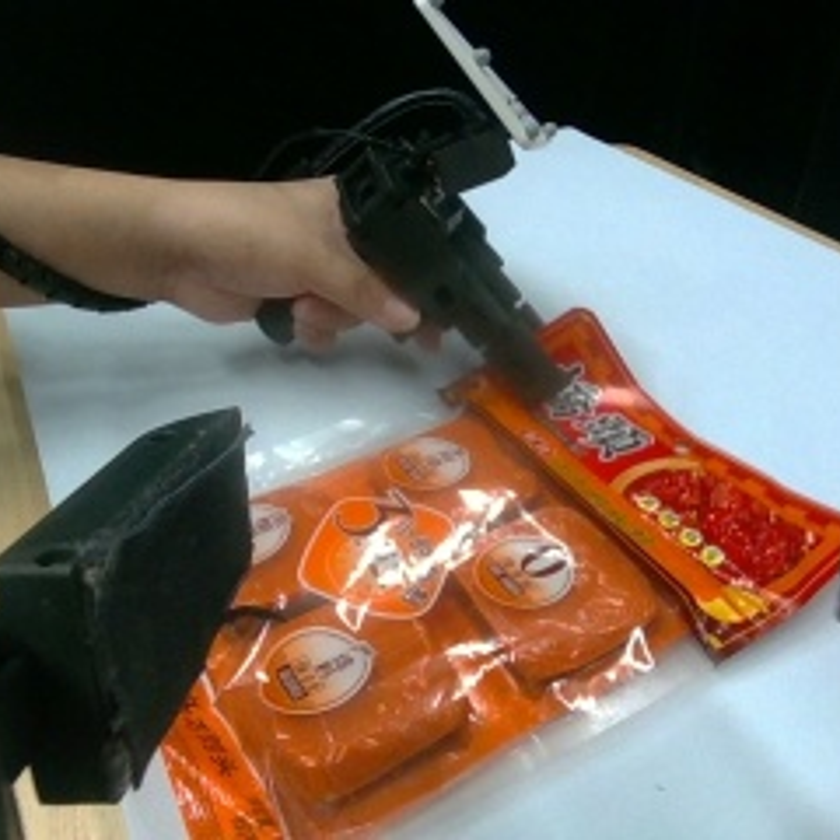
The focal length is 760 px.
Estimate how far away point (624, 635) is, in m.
0.267
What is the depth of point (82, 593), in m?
0.063
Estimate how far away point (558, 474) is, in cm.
32.3
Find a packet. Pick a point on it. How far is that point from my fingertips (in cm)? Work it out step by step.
Where the fingertips would meet: at (531, 463), depth ≈ 11.2 cm
Packet: at (491, 568), depth ≈ 28.9 cm
Forward = object depth − fingertip depth = 28.9 − 11.2 = 17.7 cm
Right of the fingertips ≈ -0.1 cm
Down from the fingertips ≈ 5.0 cm
Straight-line distance = √(forward² + right² + down²) = √(17.7² + (-0.1)² + 5.0²) = 18.4 cm
